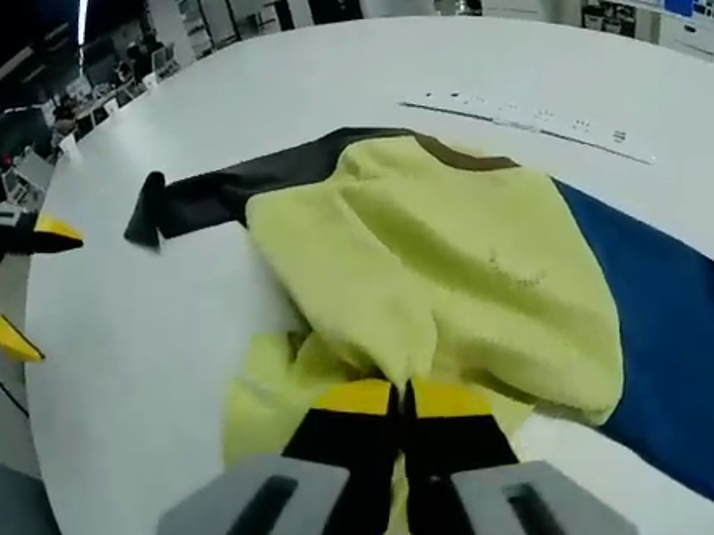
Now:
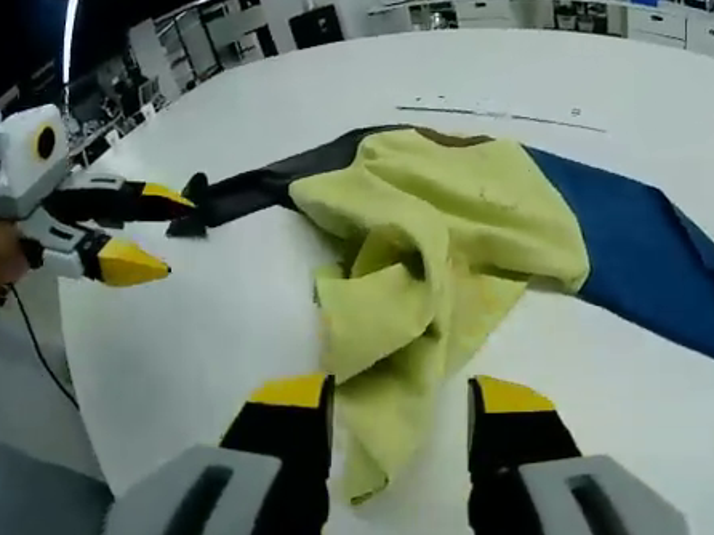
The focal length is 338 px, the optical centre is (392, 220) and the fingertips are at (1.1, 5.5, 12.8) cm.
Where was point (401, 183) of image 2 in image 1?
[380, 225]
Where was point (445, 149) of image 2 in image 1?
[452, 173]
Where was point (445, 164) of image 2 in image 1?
[448, 198]
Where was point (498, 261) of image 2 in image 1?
[499, 373]
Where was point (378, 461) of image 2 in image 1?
out of view
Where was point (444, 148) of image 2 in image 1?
[450, 171]
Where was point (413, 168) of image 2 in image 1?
[403, 202]
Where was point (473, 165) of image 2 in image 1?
[485, 205]
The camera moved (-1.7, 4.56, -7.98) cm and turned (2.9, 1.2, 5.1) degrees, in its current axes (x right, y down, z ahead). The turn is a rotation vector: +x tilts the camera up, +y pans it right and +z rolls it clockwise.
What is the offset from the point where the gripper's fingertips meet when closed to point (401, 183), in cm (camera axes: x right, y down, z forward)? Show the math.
Match in image 1: (380, 225)
Lens distortion: small
With the camera's turn undone = (380, 225) rotated by (-2.9, -1.2, -5.1) degrees = (374, 243)
Disparity in y = 243 − 183 = 60 px
Pixels from centre = 243 − 220 = 23 px
Depth = (focal length × move down − pixels from centre × move ahead) ÷ disparity = (338 × 4.56 − 23 × (-7.98)) ÷ 60 = (1541.28 − (-183.54)) ÷ 60 = 1724.82 ÷ 60 = 28.7 cm
Right of the camera = (x − centre x) × depth ÷ focal length = (401 − 392) × 28.7 ÷ 338 = 0.8 cm
Down from the camera = (y − centre y) × depth ÷ focal length = (183 − 220) × 28.7 ÷ 338 = -3.1 cm
Offset = (right, down, depth) − fingertips = (0.8, -3.1, 28.7) − (1.1, 5.5, 12.8) = (-0.3, -8.6, 15.9) cm
Between the fingers? no
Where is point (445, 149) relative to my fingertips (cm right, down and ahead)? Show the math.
Match in image 1: (452, 173)
Lens distortion: small
With the camera's turn undone = (452, 173) rotated by (-2.9, -1.2, -5.1) degrees = (441, 186)
Disparity in y = 186 − 149 = 37 px
Pixels from centre = 186 − 220 = -34 px
Depth = (focal length × move down − pixels from centre × move ahead) ÷ disparity = (338 × 4.56 − (-34) × (-7.98)) ÷ 37 = (1541.28 − 271.32) ÷ 37 = 1269.96 ÷ 37 = 34.3 cm
Right of the camera ≈ 5.5 cm
Down from the camera ≈ -7.3 cm
Offset = (right, down, depth) − fingertips = (5.5, -7.3, 34.3) − (1.1, 5.5, 12.8) = (4.4, -12.8, 21.5) cm
Between the fingers? no
